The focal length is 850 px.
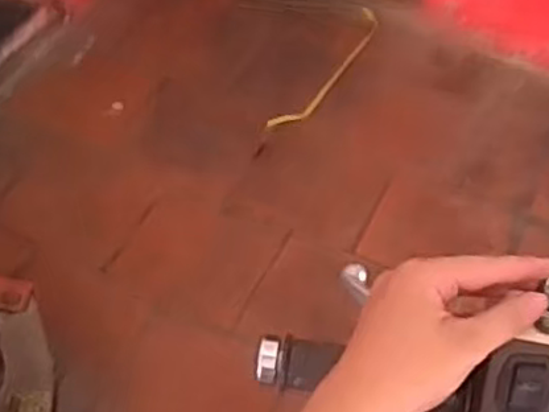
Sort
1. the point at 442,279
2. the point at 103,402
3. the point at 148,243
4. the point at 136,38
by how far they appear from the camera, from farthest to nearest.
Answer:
1. the point at 136,38
2. the point at 148,243
3. the point at 103,402
4. the point at 442,279

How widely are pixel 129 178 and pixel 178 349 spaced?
0.406m

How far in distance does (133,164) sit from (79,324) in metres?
0.401

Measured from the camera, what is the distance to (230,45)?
6.998 ft

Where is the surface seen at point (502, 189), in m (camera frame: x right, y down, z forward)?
(0.509, -0.036, 1.923)

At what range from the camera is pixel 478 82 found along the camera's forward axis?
6.864 feet

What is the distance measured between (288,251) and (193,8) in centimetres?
74.2

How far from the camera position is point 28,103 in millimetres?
1969

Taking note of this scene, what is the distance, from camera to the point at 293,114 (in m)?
2.034

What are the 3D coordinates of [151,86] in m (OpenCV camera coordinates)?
(-0.300, -0.289, 2.060)

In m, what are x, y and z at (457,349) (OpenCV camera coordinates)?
(0.099, 0.078, 0.460)

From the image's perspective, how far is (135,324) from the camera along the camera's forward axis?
1703 millimetres

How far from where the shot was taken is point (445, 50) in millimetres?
2249

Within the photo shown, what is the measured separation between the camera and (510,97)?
6.747ft

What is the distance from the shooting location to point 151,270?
5.779 ft

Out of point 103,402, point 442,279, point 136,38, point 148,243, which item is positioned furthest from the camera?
point 136,38

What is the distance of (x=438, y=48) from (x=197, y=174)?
2.553 feet

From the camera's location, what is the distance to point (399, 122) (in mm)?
2029

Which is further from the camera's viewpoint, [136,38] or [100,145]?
[136,38]

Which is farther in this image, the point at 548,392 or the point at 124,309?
the point at 124,309

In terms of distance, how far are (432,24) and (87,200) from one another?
103.6cm

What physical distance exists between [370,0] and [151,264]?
1.039 metres

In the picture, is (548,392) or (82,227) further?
(82,227)
